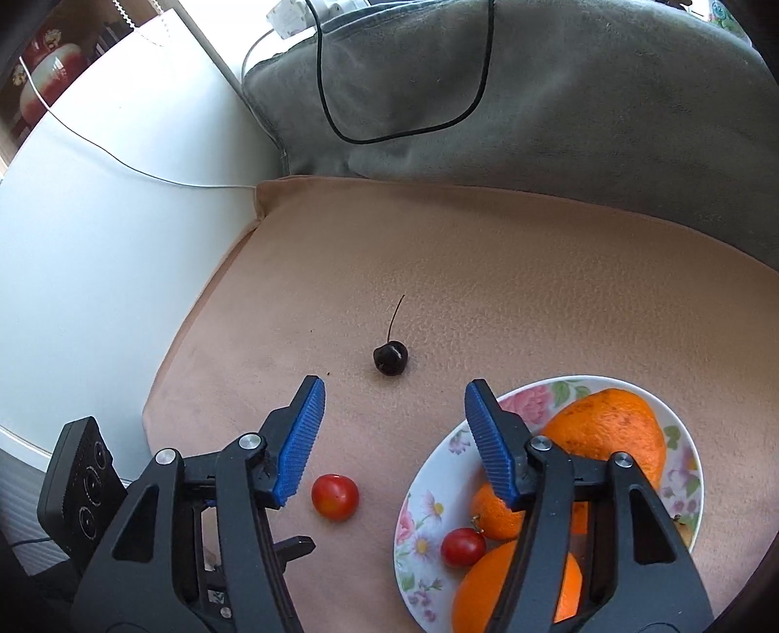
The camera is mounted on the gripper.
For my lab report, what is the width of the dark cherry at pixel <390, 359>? ~25 millimeters.
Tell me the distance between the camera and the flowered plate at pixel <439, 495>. ~143 millimeters.
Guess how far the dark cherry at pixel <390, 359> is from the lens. ~207 millimeters.
